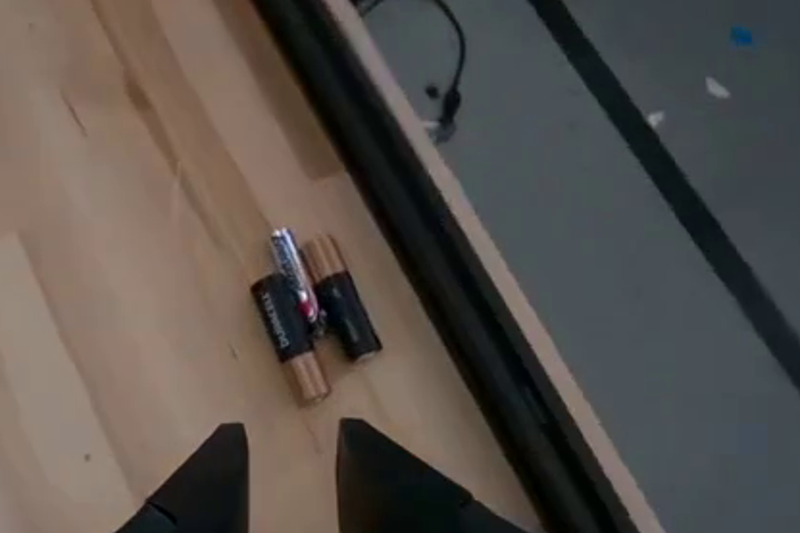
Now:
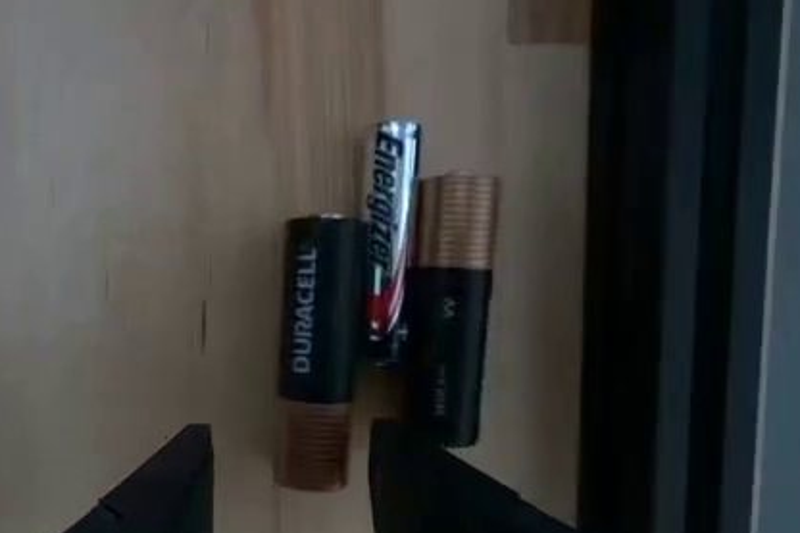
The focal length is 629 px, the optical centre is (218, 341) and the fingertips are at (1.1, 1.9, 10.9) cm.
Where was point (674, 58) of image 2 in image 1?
[378, 163]
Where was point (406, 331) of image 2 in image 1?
[324, 312]
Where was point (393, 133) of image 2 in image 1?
[278, 235]
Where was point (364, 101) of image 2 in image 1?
[260, 228]
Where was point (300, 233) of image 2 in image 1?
[257, 288]
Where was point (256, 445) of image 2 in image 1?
[280, 392]
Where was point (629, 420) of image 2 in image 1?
[446, 306]
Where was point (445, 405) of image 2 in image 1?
[356, 334]
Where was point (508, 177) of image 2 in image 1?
[335, 233]
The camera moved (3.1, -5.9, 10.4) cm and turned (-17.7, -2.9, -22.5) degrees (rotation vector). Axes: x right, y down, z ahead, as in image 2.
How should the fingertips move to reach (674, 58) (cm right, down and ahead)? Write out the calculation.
In image 1: (378, 163)
Lens distortion: small
With the camera's turn undone = (378, 163) rotated by (17.7, 2.9, 22.5) degrees = (542, 24)
Disparity in x = 542 - 674 = -132 px
Pixels from centre = 542 - 218 = 324 px
Depth = (focal length · move right - pixels from centre · move ahead) / disparity = (629 · 3.1 - 324 · 10.4) / (-132) = (1949.9 - 3369.6) / (-132) = -1419.7 / (-132) = 10.8 cm
Right of the camera = (x - centre x) · depth / focal length = (674 - 218) · 10.8 / 629 = 7.8 cm
Down from the camera = (y - centre y) · depth / focal length = (58 - 341) · 10.8 / 629 = -4.9 cm
From the fingertips = (right, down, depth) - fingertips = (7.8, -4.9, 10.8) - (1.1, 1.9, 10.9) = (6.7, -6.8, -0.1) cm
Is that point where the fingertips would close? no
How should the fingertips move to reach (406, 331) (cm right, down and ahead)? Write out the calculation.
In image 1: (324, 312)
Lens distortion: small
With the camera's turn undone = (324, 312) rotated by (17.7, 2.9, 22.5) degrees = (406, 166)
Disparity in y = 166 - 331 = -165 px
Pixels from centre = 166 - 341 = -175 px
Depth = (focal length · move down - pixels from centre · move ahead) / disparity = (629 · (-5.9) - (-175) · 10.4) / (-165) = (-3711.1 - (-1820)) / (-165) = -1891.1 / (-165) = 11.5 cm
Right of the camera = (x - centre x) · depth / focal length = (406 - 218) · 11.5 / 629 = 3.4 cm
Down from the camera = (y - centre y) · depth / focal length = (331 - 341) · 11.5 / 629 = -0.2 cm
From the fingertips = (right, down, depth) - fingertips = (3.4, -0.2, 11.5) - (1.1, 1.9, 10.9) = (2.3, -2.1, 0.6) cm
Is that point where the fingertips would close? maybe
